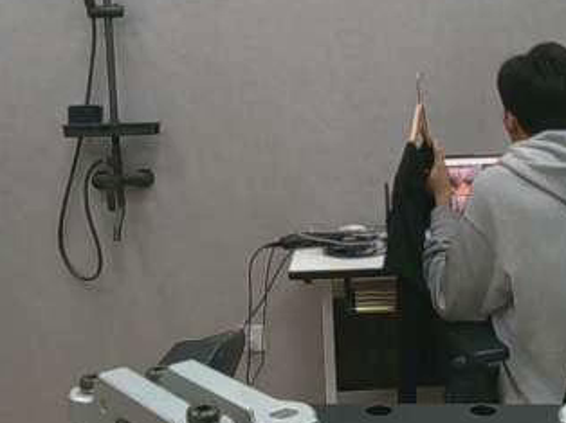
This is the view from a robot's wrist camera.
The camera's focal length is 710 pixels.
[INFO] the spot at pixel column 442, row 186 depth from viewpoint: 1.498 metres
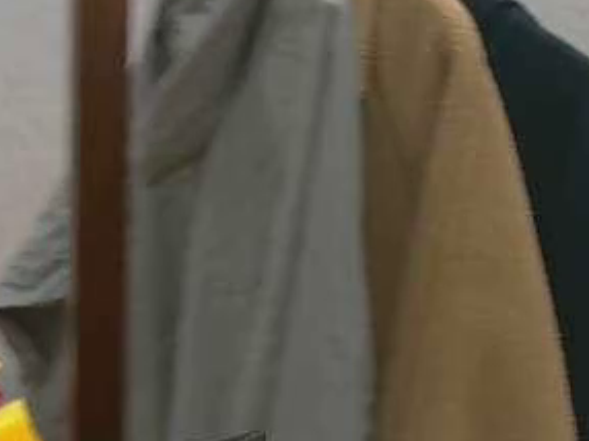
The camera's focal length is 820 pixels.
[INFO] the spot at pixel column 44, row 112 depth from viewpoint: 2.146 metres
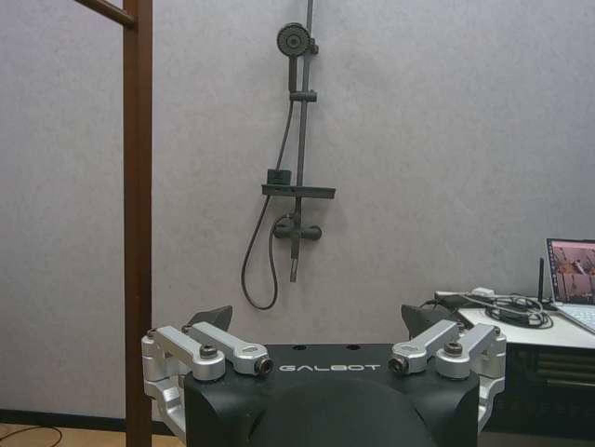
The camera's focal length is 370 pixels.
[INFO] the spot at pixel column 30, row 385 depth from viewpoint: 1.642 metres
